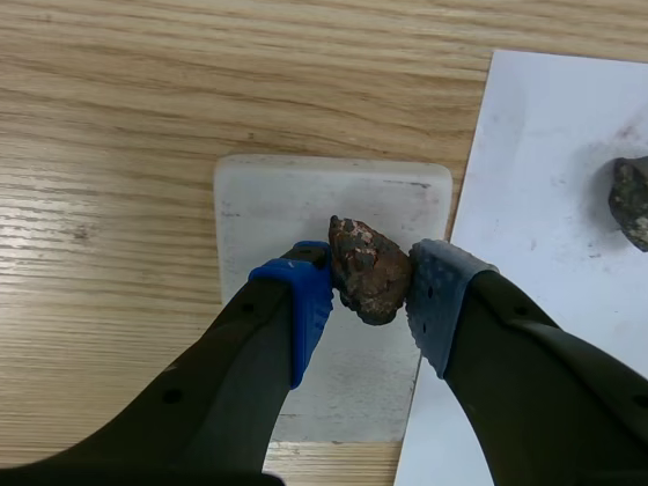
From where the camera sits, does pixel <468, 398> lie nearer than pixel <589, 249>?
A) Yes B) No
Answer:
A
What's the camera's distance to pixel <459, 459>?
A) 775 mm B) 90 mm C) 377 mm D) 184 mm
Answer:
D
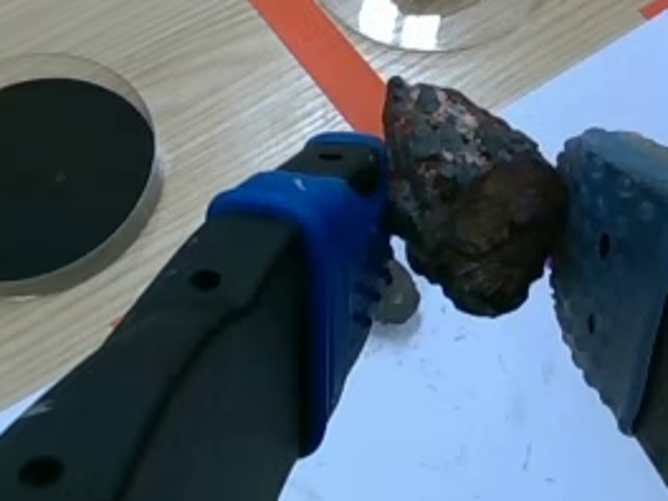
From where the camera sits, does pixel <206, 244> lie nearer than the mineral at <469, 201>?
A) Yes B) No
Answer:
A
What's the camera's distance to pixel <492, 244>?
A) 398 mm B) 234 mm C) 81 mm D) 137 mm
Answer:
D
